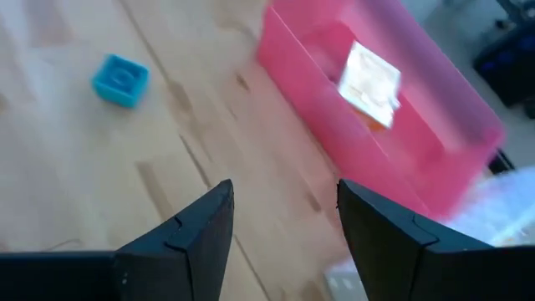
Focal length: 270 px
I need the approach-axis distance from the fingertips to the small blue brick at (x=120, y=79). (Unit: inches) 5.2 in
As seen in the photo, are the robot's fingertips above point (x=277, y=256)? yes
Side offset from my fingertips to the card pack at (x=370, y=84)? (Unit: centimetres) right 10.2 cm
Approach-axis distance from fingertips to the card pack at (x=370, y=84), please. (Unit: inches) 8.0 in
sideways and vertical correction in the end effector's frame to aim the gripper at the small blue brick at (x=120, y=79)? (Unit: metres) left 0.129 m and up 0.032 m
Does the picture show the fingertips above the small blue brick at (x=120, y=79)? no
